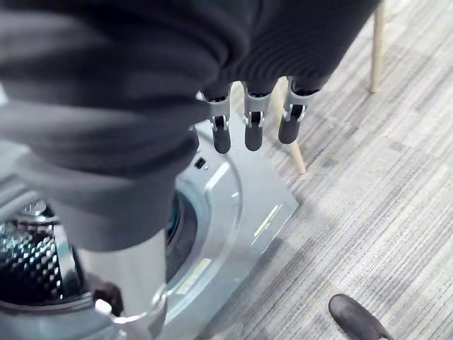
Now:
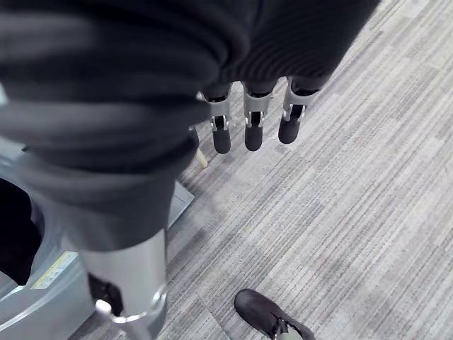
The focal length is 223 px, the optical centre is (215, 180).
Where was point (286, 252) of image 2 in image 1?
[426, 265]
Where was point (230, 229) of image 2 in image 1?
[346, 238]
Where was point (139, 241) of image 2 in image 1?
on the gripper
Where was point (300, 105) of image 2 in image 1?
on the gripper
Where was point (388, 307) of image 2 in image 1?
out of view
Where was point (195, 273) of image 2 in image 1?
[310, 287]
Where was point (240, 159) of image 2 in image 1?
[344, 161]
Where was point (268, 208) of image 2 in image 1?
[393, 214]
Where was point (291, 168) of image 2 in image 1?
[416, 167]
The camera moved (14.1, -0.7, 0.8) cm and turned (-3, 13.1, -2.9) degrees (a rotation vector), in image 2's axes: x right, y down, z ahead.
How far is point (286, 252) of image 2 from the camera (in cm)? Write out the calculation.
In image 1: (426, 265)
Lens distortion: small
With the camera's turn undone = (426, 265) rotated by (3, -13.1, 2.9) degrees = (340, 247)
Shift in x = 340 − 286 = 54 px
Pixels from centre = 340 − 215 = 125 px
Depth = (focal length × move right − pixels from centre × move ahead) / shift = (223 × 14.1 − 125 × 0.8) / 54 = (3144.3 − 100) / 54 = 3044.3 / 54 = 56.4 cm
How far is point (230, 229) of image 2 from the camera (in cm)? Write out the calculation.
In image 1: (346, 238)
Lens distortion: small
With the camera's turn undone = (346, 238) rotated by (3, -13.1, 2.9) degrees = (281, 225)
Shift in x = 281 − 230 = 51 px
Pixels from centre = 281 − 215 = 66 px
Depth = (focal length × move right − pixels from centre × move ahead) / shift = (223 × 14.1 − 66 × 0.8) / 51 = (3144.3 − 52.8) / 51 = 3091.5 / 51 = 60.6 cm
